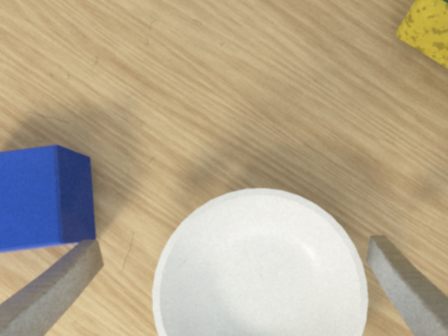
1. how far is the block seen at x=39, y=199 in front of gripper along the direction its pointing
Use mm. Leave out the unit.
16
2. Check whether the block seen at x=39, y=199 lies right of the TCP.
nope
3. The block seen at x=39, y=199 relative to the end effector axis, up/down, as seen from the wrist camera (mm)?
up: 17
